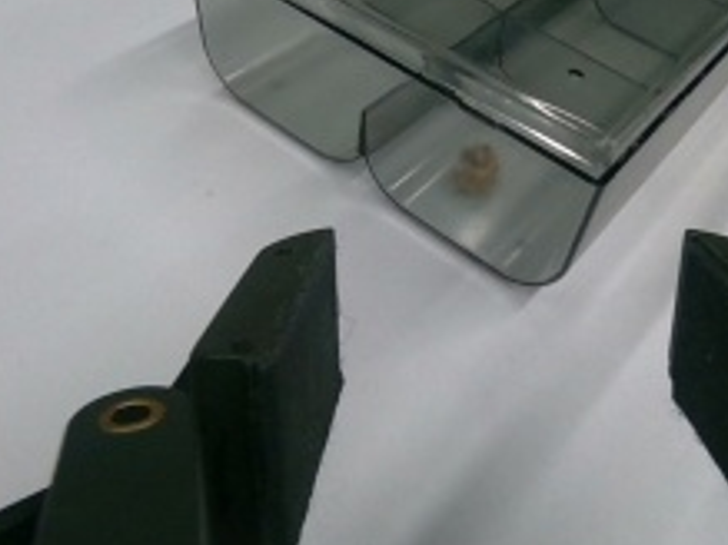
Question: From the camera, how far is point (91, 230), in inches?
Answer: 7.3in

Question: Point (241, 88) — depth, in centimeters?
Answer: 20.8cm

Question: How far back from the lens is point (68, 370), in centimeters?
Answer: 16.3cm

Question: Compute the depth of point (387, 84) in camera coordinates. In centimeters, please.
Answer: 16.3cm

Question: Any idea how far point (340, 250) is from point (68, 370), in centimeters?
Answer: 6.6cm

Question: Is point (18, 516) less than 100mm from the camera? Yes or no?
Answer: Yes

